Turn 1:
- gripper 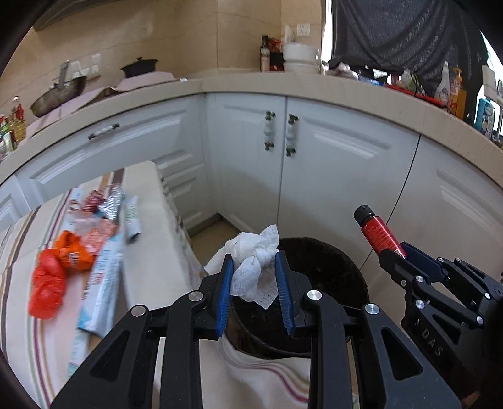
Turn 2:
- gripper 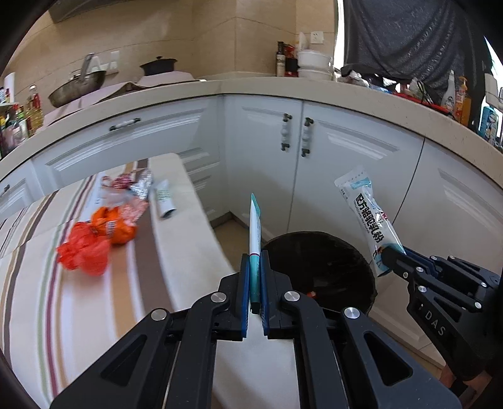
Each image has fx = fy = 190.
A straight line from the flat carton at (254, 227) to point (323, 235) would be 358 millimetres long.
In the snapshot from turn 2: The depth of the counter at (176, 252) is 183 millimetres.
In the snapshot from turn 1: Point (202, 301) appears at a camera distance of 74 millimetres.
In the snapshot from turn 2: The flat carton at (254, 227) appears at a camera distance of 135 millimetres.
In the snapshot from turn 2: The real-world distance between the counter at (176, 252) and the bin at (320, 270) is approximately 402 millimetres.
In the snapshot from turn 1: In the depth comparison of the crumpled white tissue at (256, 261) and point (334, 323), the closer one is point (334, 323).
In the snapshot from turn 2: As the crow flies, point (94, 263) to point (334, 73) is 1177 millimetres.
